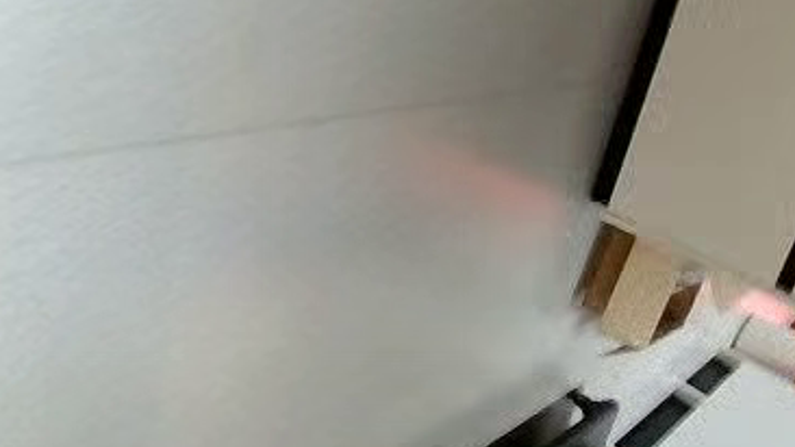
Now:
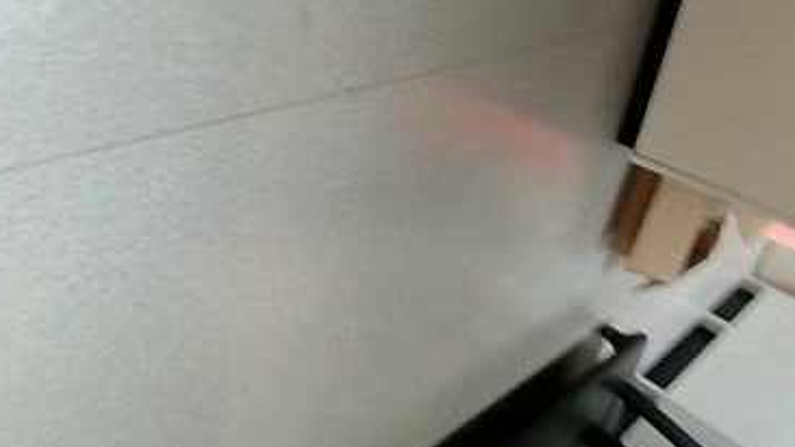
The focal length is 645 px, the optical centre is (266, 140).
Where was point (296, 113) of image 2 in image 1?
[244, 140]
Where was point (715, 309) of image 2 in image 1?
[689, 379]
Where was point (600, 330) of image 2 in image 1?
[569, 395]
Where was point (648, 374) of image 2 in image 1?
[618, 443]
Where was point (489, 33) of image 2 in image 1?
[456, 73]
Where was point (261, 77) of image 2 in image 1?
[207, 98]
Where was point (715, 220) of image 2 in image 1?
[690, 286]
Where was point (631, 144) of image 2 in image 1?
[604, 201]
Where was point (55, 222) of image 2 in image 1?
out of view
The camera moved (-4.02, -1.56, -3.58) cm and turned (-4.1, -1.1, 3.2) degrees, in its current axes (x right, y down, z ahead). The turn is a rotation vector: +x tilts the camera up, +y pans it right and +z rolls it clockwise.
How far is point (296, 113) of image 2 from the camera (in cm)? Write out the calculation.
Match in image 1: (244, 140)
Lens distortion: small
With the camera's turn undone = (244, 140) rotated by (4.1, 1.1, -3.2) degrees = (255, 95)
Shift in x = 255 - 296 = -41 px
Pixels from centre = 255 - 266 = -11 px
Depth = (focal length * move right - pixels from centre * move ahead) / shift = (645 * (-4.02) - (-11) * (-3.58)) / (-41) = (-2592.9 - 39.38) / (-41) = -2632.28 / (-41) = 64.2 cm
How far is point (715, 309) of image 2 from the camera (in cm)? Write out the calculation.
Match in image 1: (689, 379)
Lens distortion: small
With the camera's turn undone = (689, 379) rotated by (4.1, 1.1, -3.2) degrees = (709, 307)
Shift in x = 709 - 715 = -6 px, too small to triangulate
Estimated depth ~ 181.9 cm
